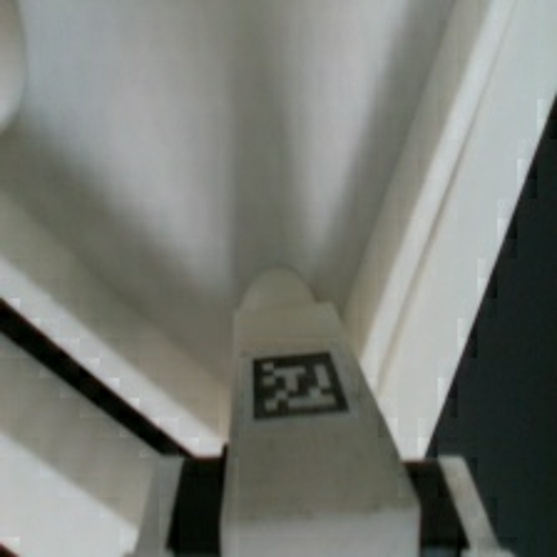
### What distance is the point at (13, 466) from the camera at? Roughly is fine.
12 centimetres.

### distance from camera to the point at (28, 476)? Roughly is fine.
12 centimetres.

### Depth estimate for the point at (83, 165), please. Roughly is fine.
13 centimetres.

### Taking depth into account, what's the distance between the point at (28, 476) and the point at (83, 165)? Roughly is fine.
6 centimetres.

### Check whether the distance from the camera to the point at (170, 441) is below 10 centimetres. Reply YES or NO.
NO.

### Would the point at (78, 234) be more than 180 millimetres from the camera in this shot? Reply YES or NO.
NO.

